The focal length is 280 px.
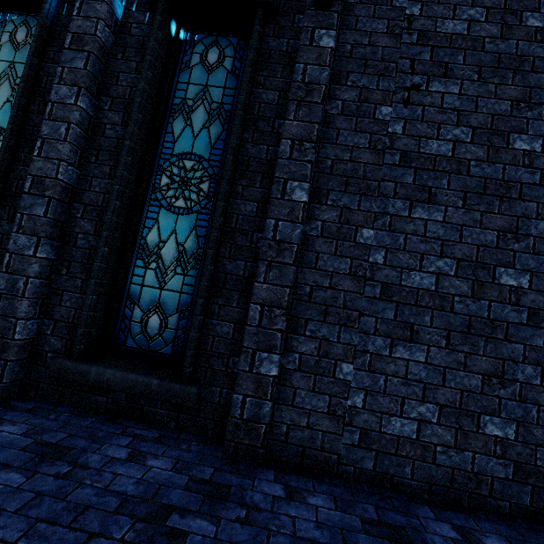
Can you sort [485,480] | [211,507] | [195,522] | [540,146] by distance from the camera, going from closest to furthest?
[195,522] < [211,507] < [485,480] < [540,146]

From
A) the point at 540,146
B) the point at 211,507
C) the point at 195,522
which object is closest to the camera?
the point at 195,522

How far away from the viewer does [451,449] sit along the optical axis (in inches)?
112

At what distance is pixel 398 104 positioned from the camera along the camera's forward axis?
3.30 m

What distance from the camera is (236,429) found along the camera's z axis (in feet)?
9.75

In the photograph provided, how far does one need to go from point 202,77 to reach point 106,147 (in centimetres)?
166

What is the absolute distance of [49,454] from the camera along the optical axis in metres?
2.50

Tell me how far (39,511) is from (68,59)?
476cm

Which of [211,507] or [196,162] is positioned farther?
[196,162]

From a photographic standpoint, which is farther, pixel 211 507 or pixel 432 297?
pixel 432 297

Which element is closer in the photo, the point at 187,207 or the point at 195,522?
the point at 195,522

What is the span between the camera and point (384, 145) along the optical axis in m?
3.26

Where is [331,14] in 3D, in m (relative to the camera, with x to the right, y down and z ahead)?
(0.73, -3.14, 3.42)

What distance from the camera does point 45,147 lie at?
3.50 meters

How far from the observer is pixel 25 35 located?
431 centimetres

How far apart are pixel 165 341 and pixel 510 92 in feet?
16.8

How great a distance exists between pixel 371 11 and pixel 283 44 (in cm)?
114

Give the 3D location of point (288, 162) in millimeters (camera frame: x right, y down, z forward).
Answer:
(189, -1267, 3252)

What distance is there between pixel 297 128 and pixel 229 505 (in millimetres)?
3747

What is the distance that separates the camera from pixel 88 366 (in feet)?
10.7

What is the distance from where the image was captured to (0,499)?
1.97 m

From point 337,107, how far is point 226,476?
4106 mm

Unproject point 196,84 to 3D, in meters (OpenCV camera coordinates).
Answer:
(-1.07, -2.66, 4.01)
